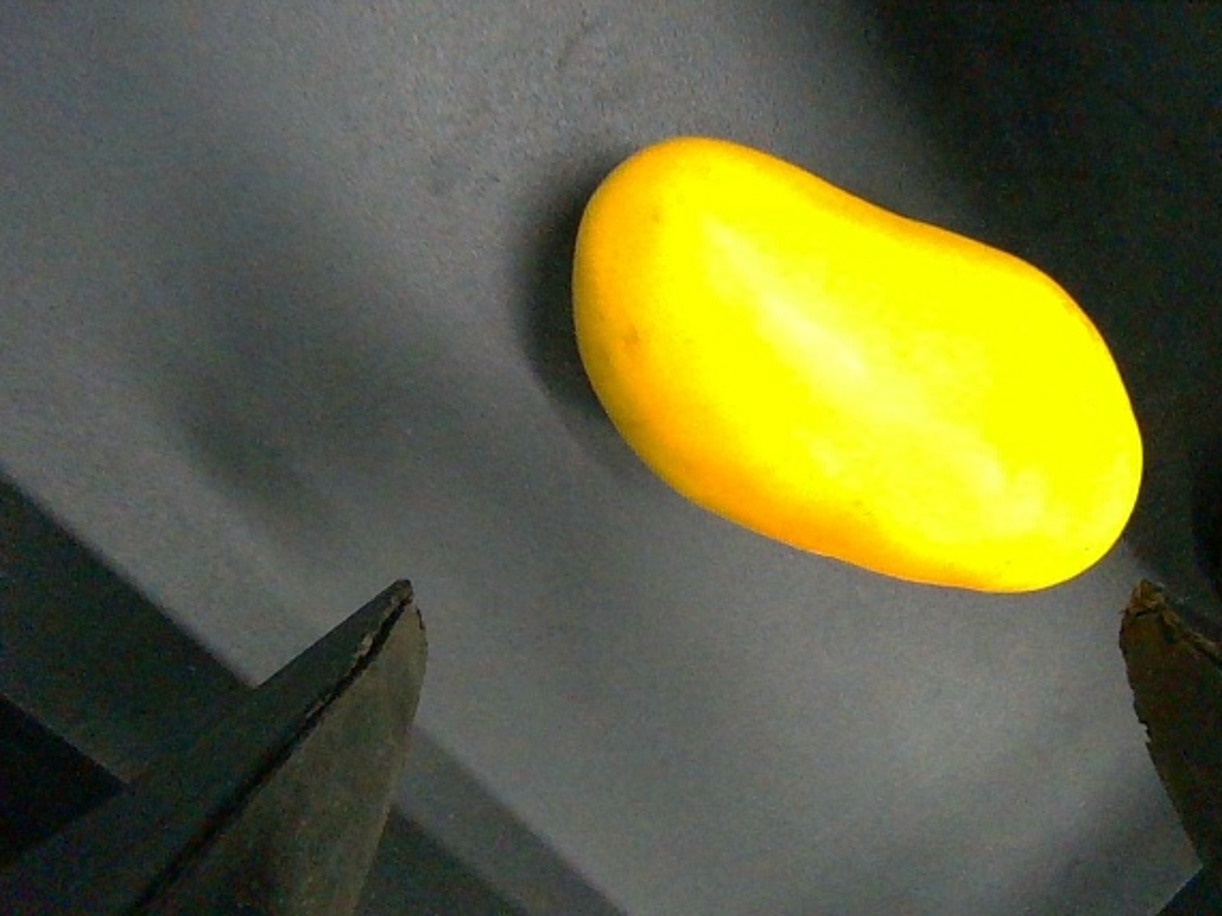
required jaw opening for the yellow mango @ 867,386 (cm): 5
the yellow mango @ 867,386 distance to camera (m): 0.12
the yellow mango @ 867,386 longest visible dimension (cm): 10
